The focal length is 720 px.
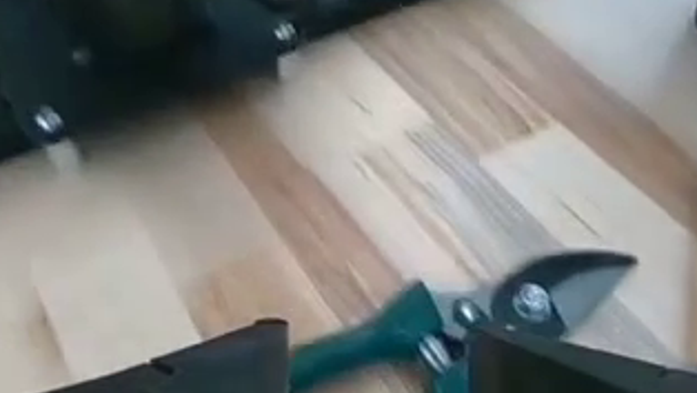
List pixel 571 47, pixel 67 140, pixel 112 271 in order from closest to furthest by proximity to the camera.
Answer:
pixel 112 271, pixel 67 140, pixel 571 47

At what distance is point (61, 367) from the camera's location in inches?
9.20

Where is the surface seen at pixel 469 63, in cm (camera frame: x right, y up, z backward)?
(5.5, 6.1, -34.0)

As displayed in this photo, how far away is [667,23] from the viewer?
14.13 inches

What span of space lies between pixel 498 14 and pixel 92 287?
9.22 inches

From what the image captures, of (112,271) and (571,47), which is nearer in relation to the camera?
(112,271)

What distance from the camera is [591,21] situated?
0.360m

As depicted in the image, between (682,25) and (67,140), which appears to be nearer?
(67,140)

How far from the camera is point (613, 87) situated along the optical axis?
32.7 centimetres

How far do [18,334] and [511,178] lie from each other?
7.61 inches

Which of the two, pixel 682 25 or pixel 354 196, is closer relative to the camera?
pixel 354 196

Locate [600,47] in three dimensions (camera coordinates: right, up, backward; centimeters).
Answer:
(11.7, 6.9, -34.6)

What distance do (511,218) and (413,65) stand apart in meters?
0.098

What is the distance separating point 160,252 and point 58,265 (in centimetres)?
3.8

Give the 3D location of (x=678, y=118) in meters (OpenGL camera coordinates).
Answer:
(0.139, 0.032, -0.313)

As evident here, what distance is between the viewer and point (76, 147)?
11.79 inches

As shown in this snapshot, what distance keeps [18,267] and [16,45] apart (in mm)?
104

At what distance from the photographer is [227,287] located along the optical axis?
255mm

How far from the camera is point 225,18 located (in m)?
0.315

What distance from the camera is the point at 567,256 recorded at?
0.260 m

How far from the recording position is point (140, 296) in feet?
0.831

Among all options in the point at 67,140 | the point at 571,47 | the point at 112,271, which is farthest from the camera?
the point at 571,47

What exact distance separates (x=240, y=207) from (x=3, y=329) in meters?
0.096
